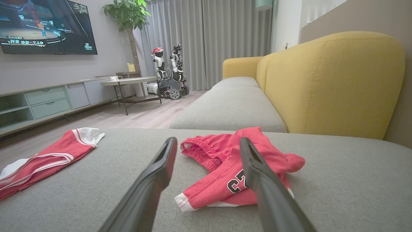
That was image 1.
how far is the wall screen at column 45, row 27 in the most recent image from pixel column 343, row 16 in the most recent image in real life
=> roughly 300.5 cm
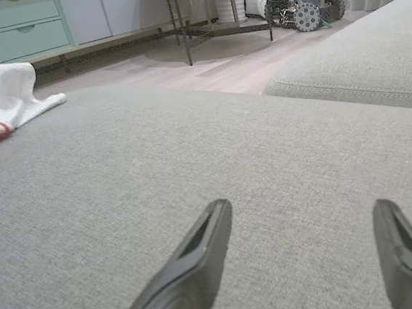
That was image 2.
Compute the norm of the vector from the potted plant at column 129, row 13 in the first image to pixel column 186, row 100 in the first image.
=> roughly 200.0 cm
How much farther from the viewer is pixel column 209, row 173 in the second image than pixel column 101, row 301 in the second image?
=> roughly 7.6 cm
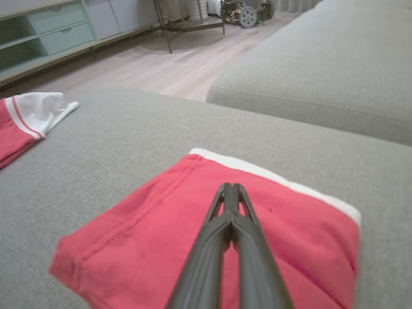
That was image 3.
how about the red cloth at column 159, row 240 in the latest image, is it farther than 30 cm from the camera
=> no
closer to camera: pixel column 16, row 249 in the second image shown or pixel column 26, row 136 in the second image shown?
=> pixel column 16, row 249 in the second image shown
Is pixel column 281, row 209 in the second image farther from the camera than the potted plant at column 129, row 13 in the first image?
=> no
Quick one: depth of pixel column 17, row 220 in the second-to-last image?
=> roughly 24.6 cm
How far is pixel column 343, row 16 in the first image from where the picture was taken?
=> roughly 84.7 cm
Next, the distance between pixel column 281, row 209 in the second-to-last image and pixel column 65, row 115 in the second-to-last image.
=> roughly 32.5 cm
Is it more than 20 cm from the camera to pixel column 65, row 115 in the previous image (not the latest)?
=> yes
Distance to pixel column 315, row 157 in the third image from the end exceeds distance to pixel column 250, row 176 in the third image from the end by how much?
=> roughly 26.9 cm
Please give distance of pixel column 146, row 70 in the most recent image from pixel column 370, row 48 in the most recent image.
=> roughly 157.3 cm
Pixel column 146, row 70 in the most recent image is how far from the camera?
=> roughly 176.2 cm
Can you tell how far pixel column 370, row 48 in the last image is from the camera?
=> roughly 51.4 cm
